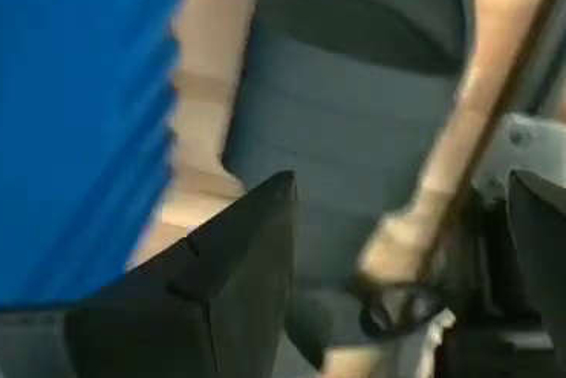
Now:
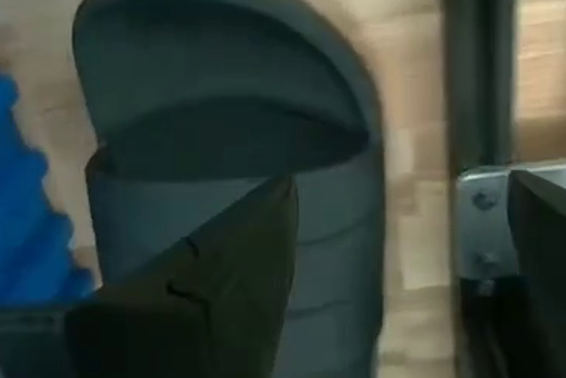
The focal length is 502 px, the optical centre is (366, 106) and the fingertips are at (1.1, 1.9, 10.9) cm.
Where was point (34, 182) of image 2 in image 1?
[171, 13]
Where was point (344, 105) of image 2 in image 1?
[452, 37]
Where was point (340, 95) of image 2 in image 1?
[453, 29]
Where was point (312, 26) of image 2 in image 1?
out of view
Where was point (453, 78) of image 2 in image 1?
[536, 43]
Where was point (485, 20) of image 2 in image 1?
out of view
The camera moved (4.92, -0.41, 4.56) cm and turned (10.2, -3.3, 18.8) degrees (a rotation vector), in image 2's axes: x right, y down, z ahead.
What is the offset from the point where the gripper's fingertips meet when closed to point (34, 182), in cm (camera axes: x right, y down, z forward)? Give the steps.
In image 1: (171, 13)
Lens distortion: small
With the camera's turn undone = (171, 13) rotated by (-10.2, 3.3, -18.8) degrees = (200, 164)
Parallax in x = 200 − 34 = 166 px
Pixels from centre = 200 − 366 = -166 px
Depth = (focal length × move right − pixels from centre × move ahead) / parallax = (502 × 4.92 − (-166) × 4.56) / 166 = (2469.84 − (-756.96)) / 166 = 3226.8 / 166 = 19.4 cm
Right of the camera ≈ -13.0 cm
Down from the camera ≈ 3.0 cm
From the fingertips = (right, down, depth) − fingertips = (-13.0, 3.0, 19.4) − (1.1, 1.9, 10.9) = (-14.1, 1.1, 8.5) cm
Would closing now pinch that exact spot? no
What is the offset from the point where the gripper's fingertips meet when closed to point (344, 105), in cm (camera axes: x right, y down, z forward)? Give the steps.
In image 1: (452, 37)
Lens distortion: small
With the camera's turn undone = (452, 37) rotated by (-10.2, 3.3, -18.8) degrees = (468, 96)
Parallax in x = 468 − 344 = 124 px
Pixels from centre = 468 − 366 = 102 px
Depth = (focal length × move right − pixels from centre × move ahead) / parallax = (502 × 4.92 − 102 × 4.56) / 124 = (2469.84 − 465.12) / 124 = 2004.72 / 124 = 16.2 cm
Right of the camera = (x − centre x) × depth / focal length = (344 − 366) × 16.2 / 502 = -0.7 cm
Down from the camera = (y − centre y) × depth / focal length = (105 − 106) × 16.2 / 502 = 0.0 cm
From the fingertips = (right, down, depth) − fingertips = (-0.7, 0.0, 16.2) − (1.1, 1.9, 10.9) = (-1.8, -1.9, 5.3) cm
Would closing now pinch that exact spot? no
